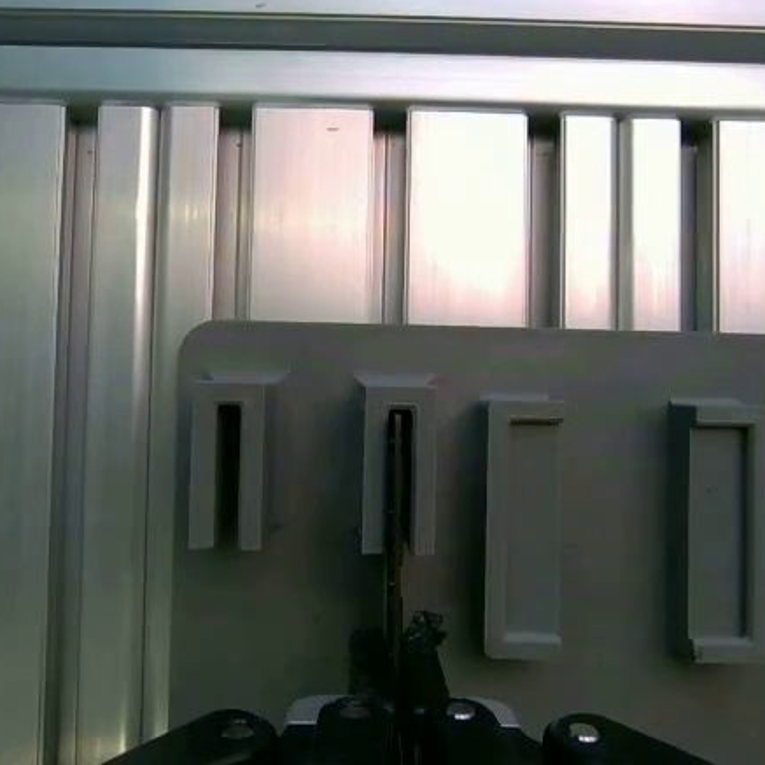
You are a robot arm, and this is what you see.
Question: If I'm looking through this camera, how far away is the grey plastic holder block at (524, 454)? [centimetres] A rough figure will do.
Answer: 16

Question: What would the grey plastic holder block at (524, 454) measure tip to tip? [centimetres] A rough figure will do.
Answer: 6

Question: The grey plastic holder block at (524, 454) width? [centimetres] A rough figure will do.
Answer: 2

